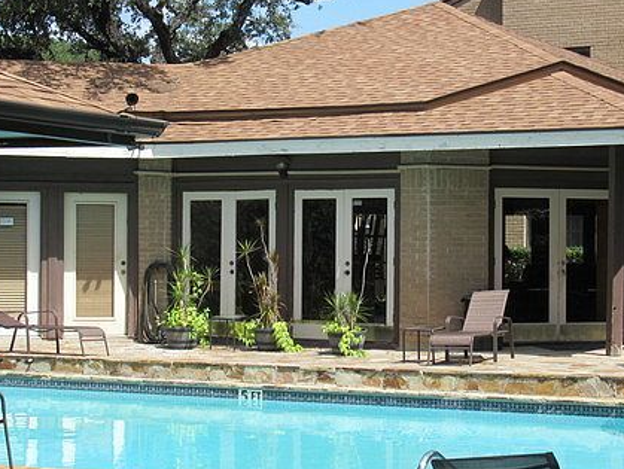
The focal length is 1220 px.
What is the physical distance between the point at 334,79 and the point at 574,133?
5.41 metres

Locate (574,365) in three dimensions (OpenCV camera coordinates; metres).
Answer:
(3.16, 1.58, 14.61)

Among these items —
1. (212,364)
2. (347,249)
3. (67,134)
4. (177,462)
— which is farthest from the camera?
(347,249)

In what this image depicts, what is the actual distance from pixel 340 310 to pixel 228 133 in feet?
10.9

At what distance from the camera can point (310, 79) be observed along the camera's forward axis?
19756 mm

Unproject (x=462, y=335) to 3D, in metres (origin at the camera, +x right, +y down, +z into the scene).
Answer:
(1.83, 1.23, 14.85)

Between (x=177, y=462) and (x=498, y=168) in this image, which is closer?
(x=177, y=462)

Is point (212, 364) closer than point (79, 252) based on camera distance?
Yes

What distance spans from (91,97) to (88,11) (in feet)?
20.8

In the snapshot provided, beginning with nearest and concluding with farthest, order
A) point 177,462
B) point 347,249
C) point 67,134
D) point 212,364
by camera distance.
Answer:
point 67,134 < point 177,462 < point 212,364 < point 347,249

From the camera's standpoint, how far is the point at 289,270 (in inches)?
711

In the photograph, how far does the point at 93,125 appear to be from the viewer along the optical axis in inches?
285

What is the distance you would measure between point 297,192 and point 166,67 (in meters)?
5.05

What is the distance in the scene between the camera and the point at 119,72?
2169 centimetres

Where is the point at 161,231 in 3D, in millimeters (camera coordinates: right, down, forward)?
(-2305, -45, 18892)

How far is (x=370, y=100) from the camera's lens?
59.0 ft

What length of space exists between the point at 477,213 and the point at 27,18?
1324cm

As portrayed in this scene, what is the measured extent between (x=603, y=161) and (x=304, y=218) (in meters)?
4.47

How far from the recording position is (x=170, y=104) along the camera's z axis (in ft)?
63.5

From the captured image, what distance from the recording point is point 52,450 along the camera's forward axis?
11.8 m

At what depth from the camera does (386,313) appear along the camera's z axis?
57.5 feet

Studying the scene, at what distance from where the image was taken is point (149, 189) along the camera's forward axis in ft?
61.9

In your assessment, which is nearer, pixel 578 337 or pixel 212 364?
pixel 212 364
